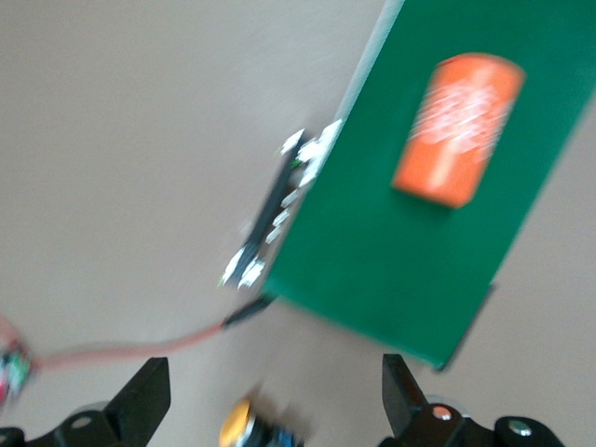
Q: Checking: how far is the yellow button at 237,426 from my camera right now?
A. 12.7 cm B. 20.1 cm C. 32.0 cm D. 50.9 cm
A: C
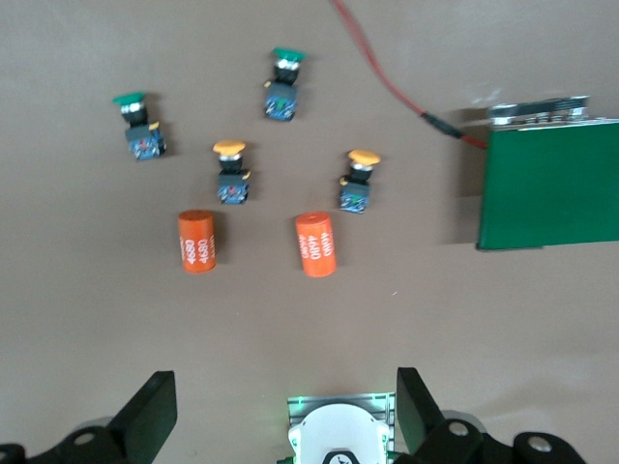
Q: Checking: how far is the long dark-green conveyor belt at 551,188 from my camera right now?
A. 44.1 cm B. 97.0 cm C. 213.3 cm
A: A
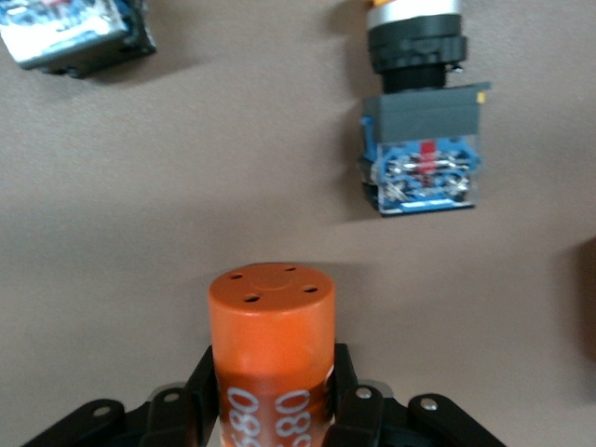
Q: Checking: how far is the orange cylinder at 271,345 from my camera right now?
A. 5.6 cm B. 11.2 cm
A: B
